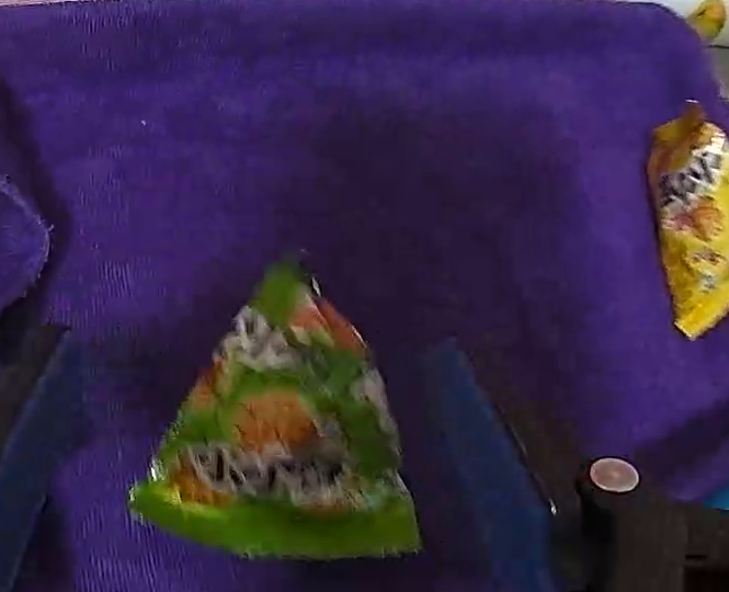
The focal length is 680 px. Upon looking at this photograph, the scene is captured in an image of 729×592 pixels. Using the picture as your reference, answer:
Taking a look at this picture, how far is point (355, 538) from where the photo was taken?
166 mm

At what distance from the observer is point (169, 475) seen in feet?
0.533

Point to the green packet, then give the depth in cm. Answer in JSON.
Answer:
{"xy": [281, 441], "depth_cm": 15.4}

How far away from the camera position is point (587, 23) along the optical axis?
281 mm

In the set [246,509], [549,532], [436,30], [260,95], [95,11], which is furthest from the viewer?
[436,30]

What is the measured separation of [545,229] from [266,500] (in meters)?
0.150

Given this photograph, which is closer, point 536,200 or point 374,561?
point 374,561

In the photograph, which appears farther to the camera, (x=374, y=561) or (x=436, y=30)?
(x=436, y=30)

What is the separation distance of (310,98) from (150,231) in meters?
0.081

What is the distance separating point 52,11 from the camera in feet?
0.606

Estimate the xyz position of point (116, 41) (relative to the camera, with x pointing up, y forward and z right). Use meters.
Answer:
(0.083, 0.201, -0.082)

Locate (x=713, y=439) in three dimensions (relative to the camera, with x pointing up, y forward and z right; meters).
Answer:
(-0.060, 0.232, 0.134)

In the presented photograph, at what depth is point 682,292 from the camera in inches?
9.99

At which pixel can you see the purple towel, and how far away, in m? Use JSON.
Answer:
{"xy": [357, 134], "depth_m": 0.241}

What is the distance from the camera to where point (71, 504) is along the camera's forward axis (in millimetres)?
162

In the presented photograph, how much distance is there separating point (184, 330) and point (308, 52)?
0.374ft

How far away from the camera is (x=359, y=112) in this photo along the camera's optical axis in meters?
0.245

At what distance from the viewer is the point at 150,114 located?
0.707 ft

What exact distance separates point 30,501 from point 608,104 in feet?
0.953
